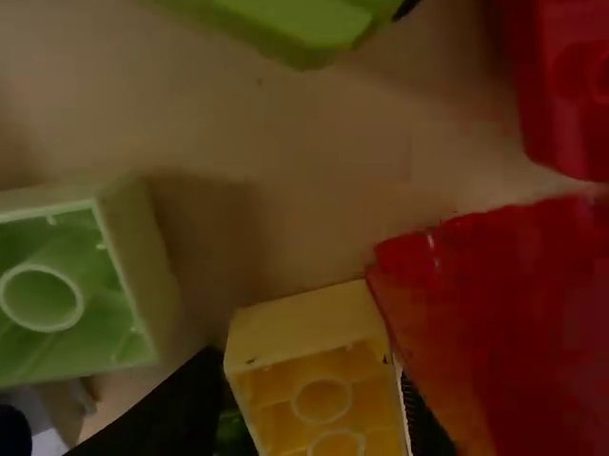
[request] How far apart sideways are the gripper tips and the yellow plastic brick near (319,381), and in what direction, in centimetres? Use signs: + is right.
[reply] 0.1
